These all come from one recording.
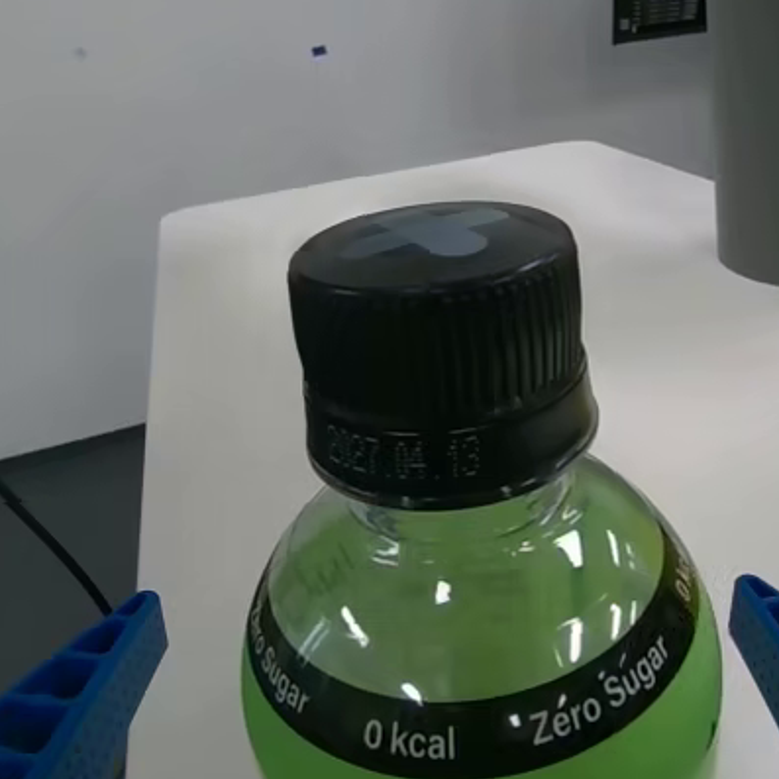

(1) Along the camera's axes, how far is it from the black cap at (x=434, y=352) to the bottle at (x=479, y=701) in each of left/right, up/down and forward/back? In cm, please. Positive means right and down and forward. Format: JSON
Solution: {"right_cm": 0.4, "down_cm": 3.4, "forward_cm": 0.7}
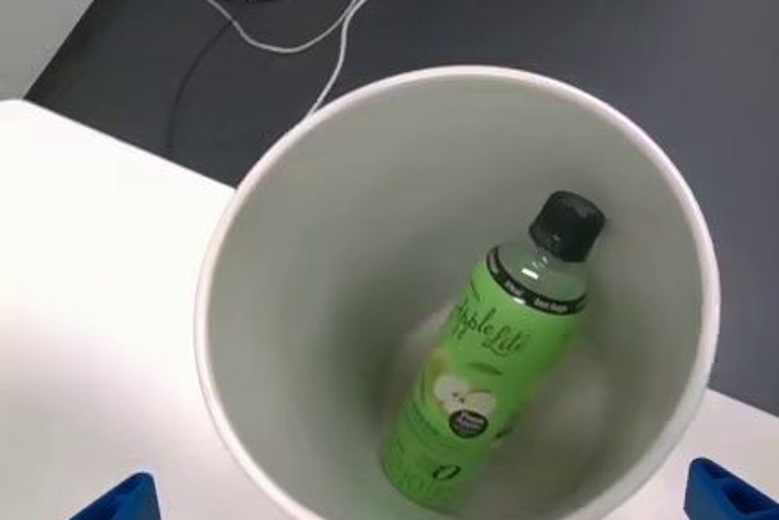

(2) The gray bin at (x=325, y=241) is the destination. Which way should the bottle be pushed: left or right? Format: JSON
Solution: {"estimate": "left"}
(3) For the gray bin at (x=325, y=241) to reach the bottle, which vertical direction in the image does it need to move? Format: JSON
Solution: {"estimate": "down"}
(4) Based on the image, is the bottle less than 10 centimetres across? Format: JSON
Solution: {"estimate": true}
